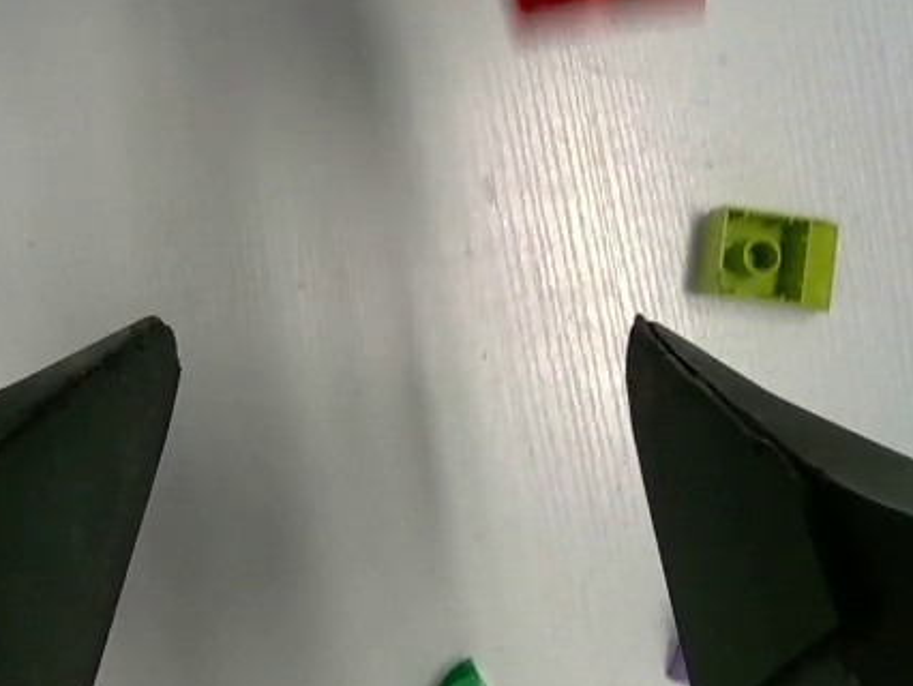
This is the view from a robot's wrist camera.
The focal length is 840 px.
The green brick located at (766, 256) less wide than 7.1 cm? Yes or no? yes
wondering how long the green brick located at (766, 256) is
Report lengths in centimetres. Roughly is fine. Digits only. 5
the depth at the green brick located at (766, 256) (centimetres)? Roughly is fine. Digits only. 30
